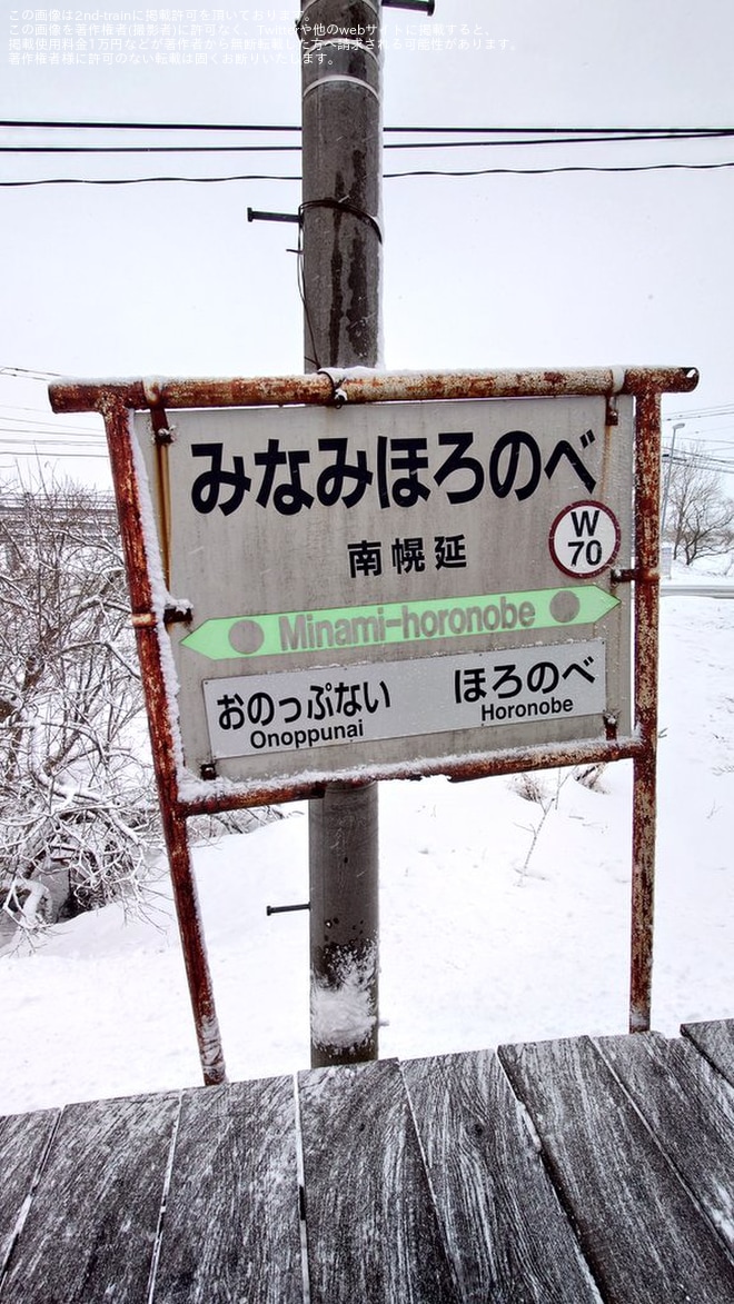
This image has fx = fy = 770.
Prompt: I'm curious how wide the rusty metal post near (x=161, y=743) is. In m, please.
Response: 0.051m.

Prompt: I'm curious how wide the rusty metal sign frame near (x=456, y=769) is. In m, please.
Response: 1.736m.

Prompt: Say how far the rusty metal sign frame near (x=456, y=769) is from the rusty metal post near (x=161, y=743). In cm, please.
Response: 73.8cm.

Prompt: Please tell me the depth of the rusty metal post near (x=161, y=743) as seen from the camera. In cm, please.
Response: 183.6cm.

